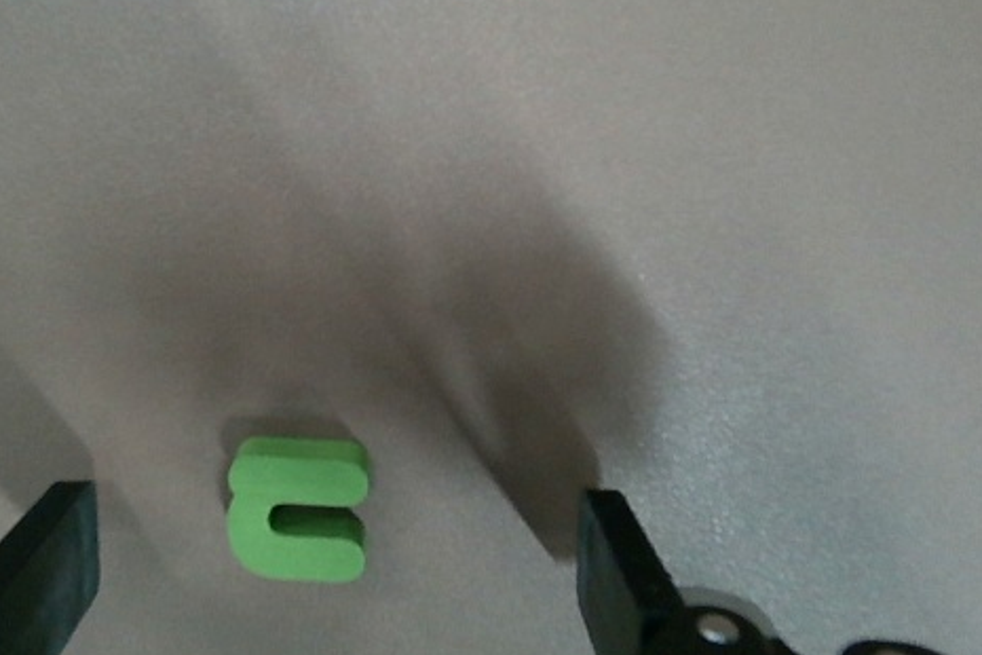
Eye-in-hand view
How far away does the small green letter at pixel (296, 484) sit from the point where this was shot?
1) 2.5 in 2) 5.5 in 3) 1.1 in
2
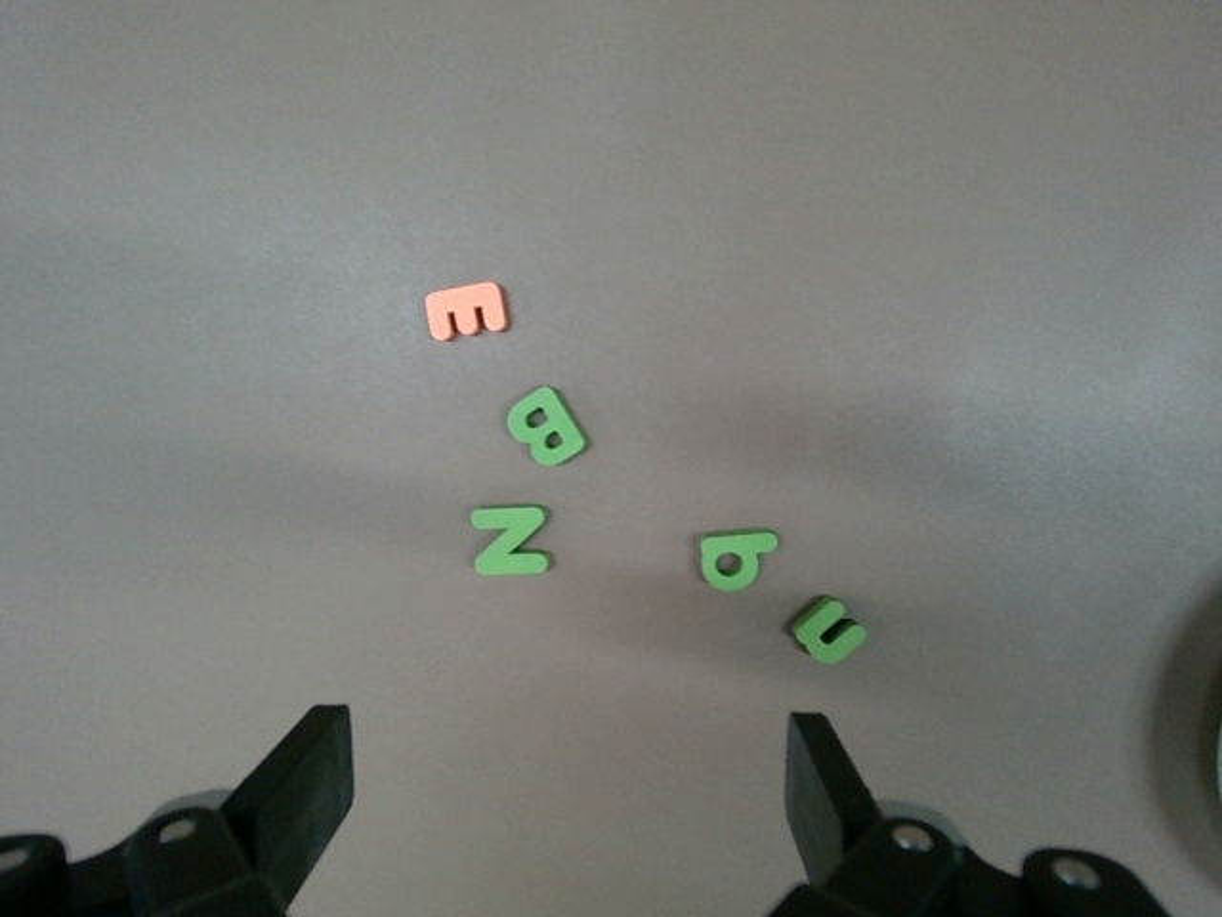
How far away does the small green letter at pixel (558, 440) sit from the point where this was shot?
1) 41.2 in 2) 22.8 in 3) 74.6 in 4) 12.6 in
4
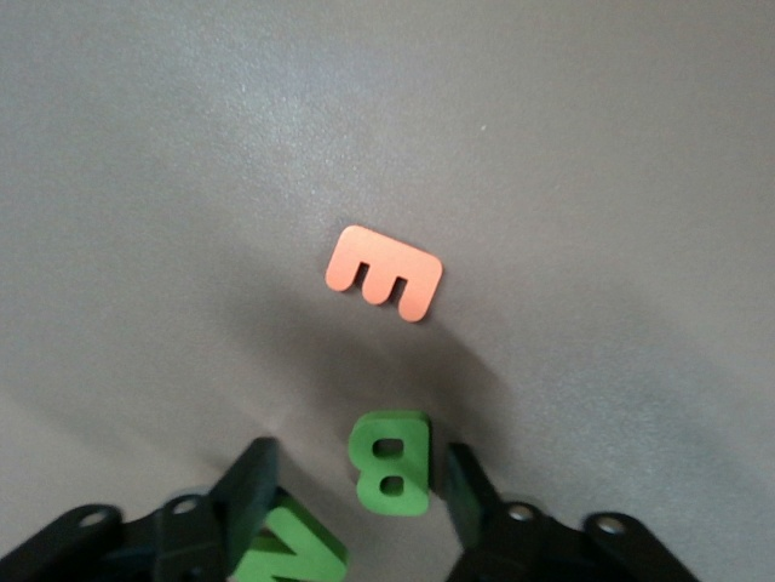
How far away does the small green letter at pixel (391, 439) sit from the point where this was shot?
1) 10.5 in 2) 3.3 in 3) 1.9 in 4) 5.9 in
4
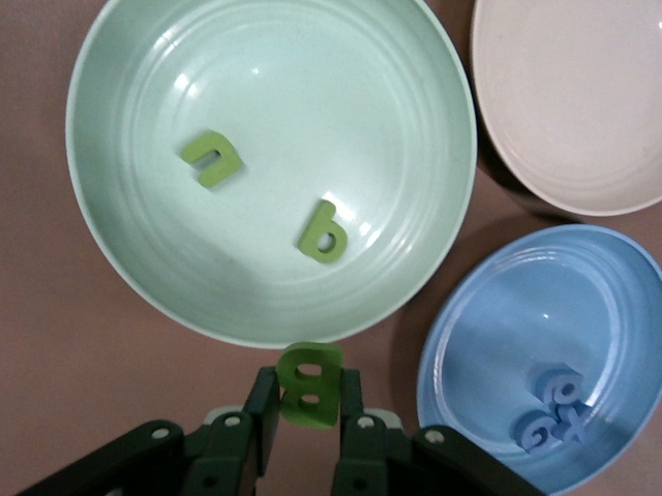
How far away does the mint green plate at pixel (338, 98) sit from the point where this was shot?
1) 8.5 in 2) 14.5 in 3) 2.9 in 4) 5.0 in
1
